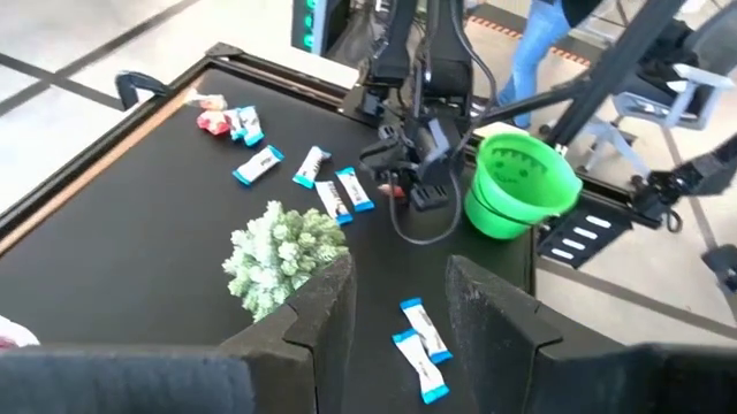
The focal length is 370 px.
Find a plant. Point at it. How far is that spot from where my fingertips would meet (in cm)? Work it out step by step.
Where the fingertips would meet: at (405, 274), depth ≈ 11.0 cm
Plant: at (283, 253), depth ≈ 40.6 cm
Forward = object depth − fingertip depth = 40.6 − 11.0 = 29.6 cm
Right of the fingertips ≈ -10.5 cm
Down from the fingertips ≈ 2.9 cm
Distance = √(forward² + right² + down²) = √(29.6² + (-10.5)² + 2.9²) = 31.5 cm
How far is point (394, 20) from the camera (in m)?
0.62
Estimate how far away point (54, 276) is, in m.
0.48
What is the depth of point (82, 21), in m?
2.26
